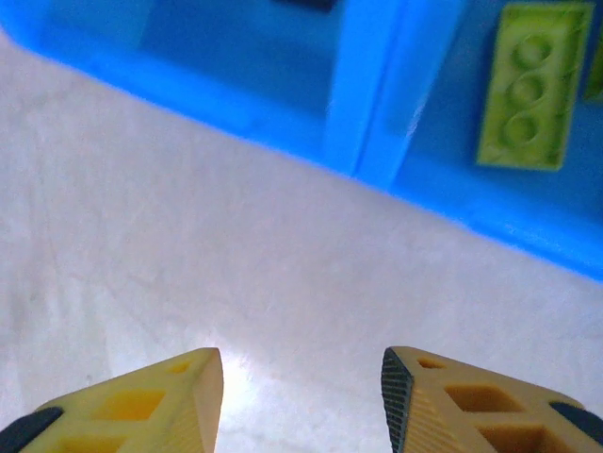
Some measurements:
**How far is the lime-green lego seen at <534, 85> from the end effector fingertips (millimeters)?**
146

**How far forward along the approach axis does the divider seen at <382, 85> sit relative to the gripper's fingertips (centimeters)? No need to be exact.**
3

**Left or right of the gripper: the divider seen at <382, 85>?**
right

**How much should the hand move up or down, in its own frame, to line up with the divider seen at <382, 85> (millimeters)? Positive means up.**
64

